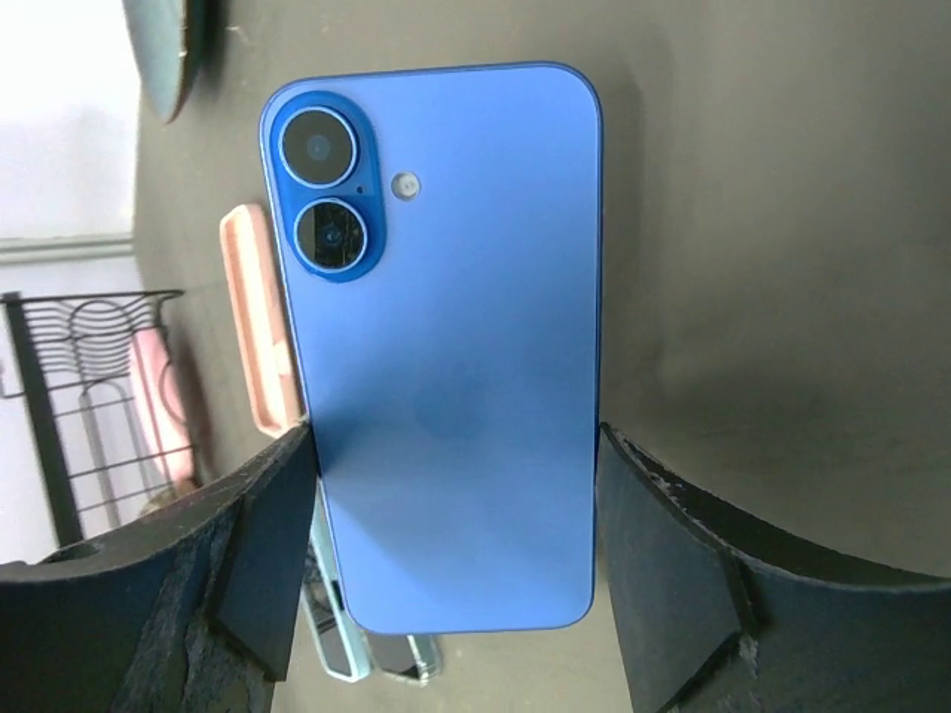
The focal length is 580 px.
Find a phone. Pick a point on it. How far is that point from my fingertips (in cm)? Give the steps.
Where the fingertips would meet: at (460, 440), depth ≈ 14.9 cm
Phone: at (448, 342), depth ≈ 13.0 cm
Ahead = object depth − fingertip depth = 13.0 − 14.9 = -1.9 cm
Right of the fingertips ≈ -0.2 cm
Down from the fingertips ≈ -2.4 cm
Straight-line distance = √(ahead² + right² + down²) = √((-1.9)² + (-0.2)² + (-2.4)²) = 3.1 cm
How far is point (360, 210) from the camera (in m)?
0.12
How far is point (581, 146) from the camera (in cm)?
11.6
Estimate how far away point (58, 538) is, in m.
0.50
